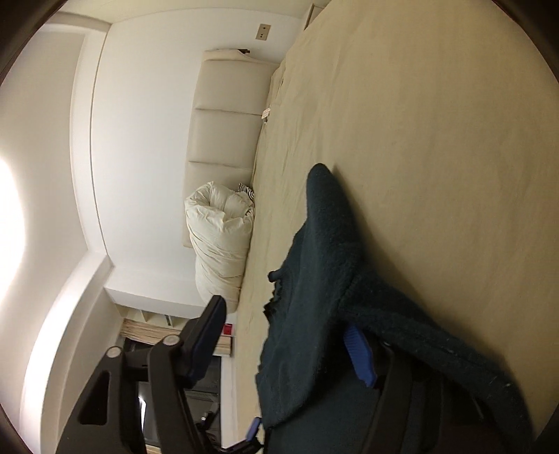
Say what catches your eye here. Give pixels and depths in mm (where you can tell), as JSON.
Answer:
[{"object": "padded headboard", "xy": [224, 115], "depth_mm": 1446}, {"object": "white pillow", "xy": [220, 241], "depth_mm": 1199}, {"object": "sweater", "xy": [314, 314]}]

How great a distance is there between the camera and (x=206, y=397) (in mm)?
2329

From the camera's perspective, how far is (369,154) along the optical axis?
5.16 inches

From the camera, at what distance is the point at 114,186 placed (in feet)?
5.737

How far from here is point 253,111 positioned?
143.8 centimetres

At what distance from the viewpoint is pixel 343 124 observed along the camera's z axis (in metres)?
0.176

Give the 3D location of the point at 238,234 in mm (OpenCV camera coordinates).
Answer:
(-238, -44, 1203)

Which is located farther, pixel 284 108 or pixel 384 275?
pixel 284 108

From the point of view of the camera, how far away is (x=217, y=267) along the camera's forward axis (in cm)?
130.7

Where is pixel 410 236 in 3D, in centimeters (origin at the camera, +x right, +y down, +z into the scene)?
(6.2, -0.3, 8.9)

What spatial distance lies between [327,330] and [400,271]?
0.049m

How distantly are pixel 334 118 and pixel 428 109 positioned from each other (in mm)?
145

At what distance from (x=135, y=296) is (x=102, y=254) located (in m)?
0.816

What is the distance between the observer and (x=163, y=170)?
1.741 m

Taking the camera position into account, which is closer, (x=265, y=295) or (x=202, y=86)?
(x=265, y=295)

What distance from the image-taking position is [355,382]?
10.2 centimetres

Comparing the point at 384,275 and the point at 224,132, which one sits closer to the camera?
the point at 384,275

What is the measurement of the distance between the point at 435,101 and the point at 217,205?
1.417 m
